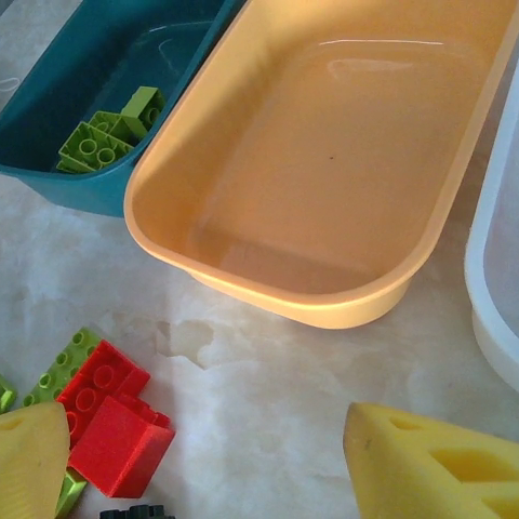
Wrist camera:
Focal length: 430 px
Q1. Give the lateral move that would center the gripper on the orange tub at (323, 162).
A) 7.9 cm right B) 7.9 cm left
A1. A

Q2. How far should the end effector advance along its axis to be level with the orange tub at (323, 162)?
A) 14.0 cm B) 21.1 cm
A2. B

